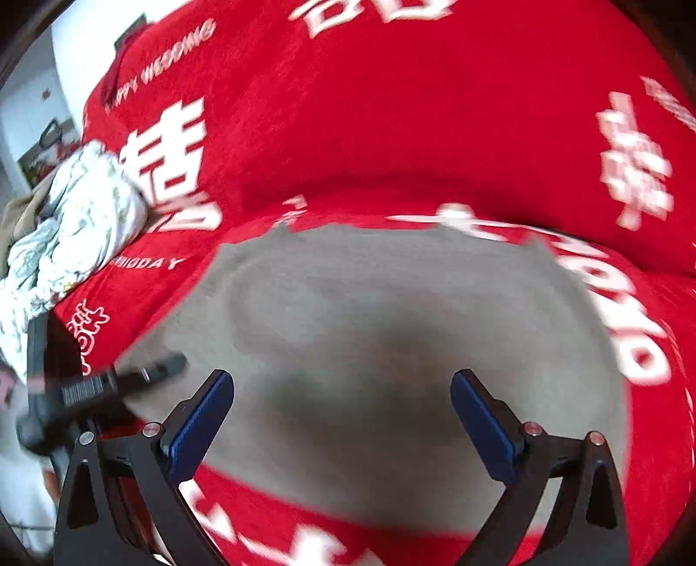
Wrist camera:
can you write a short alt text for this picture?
a robot gripper with blue-padded fingers reaches toward a grey cloth item spread on red fabric with white lettering.

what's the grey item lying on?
red fabric with white characters

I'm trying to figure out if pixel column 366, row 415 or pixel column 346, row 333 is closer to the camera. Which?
Pixel column 366, row 415

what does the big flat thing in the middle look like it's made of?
soft fabric

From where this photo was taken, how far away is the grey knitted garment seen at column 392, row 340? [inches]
8.0 inches

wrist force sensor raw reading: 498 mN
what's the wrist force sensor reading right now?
498 mN

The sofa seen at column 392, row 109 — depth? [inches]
10.4 inches

